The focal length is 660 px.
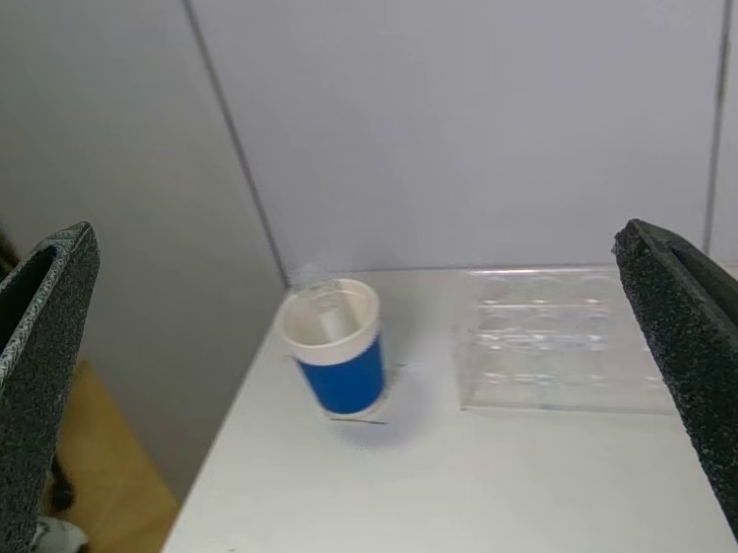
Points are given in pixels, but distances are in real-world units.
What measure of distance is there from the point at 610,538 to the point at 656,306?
14.23 inches

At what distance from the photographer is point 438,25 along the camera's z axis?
51.1cm

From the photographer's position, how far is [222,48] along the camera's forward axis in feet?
1.86

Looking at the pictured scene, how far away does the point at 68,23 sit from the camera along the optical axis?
59.3 cm

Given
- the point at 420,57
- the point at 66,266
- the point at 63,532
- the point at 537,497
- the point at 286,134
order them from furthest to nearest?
the point at 63,532
the point at 286,134
the point at 420,57
the point at 537,497
the point at 66,266

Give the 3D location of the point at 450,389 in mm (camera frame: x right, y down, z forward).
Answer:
(66, 93, 555)

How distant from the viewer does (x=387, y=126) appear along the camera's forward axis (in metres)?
0.58

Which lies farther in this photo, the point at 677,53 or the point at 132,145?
the point at 132,145

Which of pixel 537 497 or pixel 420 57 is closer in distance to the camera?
pixel 537 497

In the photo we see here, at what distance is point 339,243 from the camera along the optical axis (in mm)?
690

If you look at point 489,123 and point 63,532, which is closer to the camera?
point 489,123

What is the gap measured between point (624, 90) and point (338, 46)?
22.7cm

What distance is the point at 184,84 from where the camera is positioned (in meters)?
0.60

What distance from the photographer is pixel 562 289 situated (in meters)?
0.59

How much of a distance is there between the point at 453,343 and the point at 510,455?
5.10 inches

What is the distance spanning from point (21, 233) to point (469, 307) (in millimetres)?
614

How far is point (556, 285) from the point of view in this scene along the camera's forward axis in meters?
0.60

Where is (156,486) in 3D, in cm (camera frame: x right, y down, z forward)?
(-52.5, 51.7, 158.3)

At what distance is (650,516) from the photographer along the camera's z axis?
433 mm

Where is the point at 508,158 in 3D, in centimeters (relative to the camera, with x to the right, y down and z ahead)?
(11.8, -10.2, 57.5)

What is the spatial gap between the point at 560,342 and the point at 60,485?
149.6 cm

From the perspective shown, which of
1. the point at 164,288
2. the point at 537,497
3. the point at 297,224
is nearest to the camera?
the point at 537,497

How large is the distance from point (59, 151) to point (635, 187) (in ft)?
1.97
